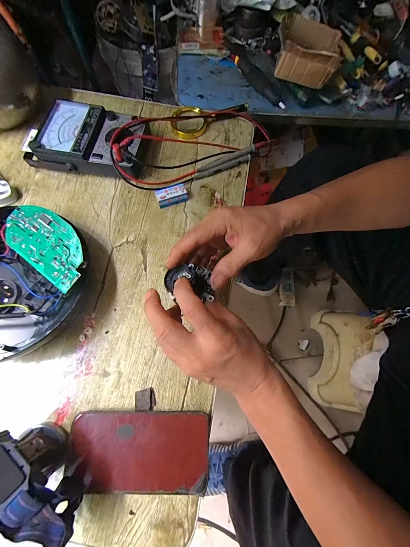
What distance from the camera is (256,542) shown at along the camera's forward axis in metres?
0.32

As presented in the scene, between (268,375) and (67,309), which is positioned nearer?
(268,375)

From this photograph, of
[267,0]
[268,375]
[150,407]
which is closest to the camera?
[268,375]

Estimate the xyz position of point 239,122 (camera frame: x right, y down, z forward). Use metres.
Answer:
(0.067, -0.294, 0.464)

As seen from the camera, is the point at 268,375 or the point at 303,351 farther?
the point at 303,351

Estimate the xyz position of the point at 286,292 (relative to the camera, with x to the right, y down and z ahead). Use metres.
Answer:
(0.282, 0.067, 0.829)

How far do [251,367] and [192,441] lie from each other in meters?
0.12

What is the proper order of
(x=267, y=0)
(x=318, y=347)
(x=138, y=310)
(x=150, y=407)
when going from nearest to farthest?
(x=150, y=407)
(x=138, y=310)
(x=267, y=0)
(x=318, y=347)

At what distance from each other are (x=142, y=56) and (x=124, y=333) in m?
0.79

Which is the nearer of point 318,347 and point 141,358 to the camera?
point 141,358

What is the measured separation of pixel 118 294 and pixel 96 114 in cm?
30.3

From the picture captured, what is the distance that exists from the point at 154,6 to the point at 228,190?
585mm

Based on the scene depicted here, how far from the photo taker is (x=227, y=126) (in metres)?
0.46

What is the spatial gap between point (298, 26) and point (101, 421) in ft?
2.45

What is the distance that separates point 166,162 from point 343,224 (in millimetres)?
308

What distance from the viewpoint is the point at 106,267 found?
0.37m

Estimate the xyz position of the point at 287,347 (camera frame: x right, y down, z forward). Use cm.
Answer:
(28.3, 25.2, 81.8)

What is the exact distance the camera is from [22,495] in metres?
0.21

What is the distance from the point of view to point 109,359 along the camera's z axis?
0.32 meters

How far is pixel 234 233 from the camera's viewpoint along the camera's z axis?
0.915 feet

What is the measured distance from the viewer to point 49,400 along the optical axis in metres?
0.30

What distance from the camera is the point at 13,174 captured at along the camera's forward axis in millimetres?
410

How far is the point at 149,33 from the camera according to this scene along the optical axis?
2.135 ft
